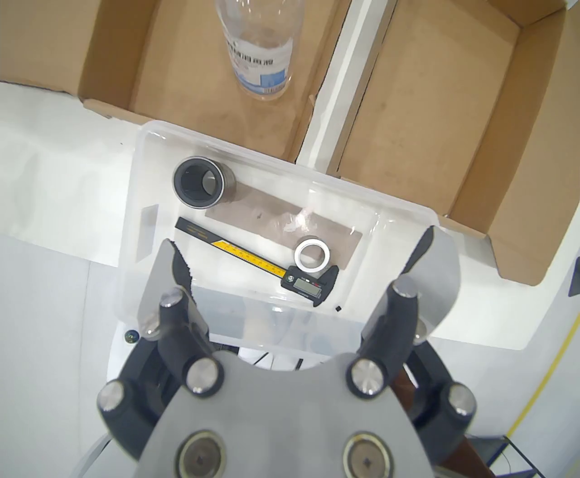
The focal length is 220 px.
[request] I need to know: is point [497, 418] over 30 inches from the camera? Return a boolean.
[reply] true
[request] Depth to point [123, 395], please. I need it in inches.
[reply] Somewhere near 2.5 inches.
[request] what is distance between point [224, 250] and point [382, 39]
I need it in inches.
[reply] It's about 13.2 inches.
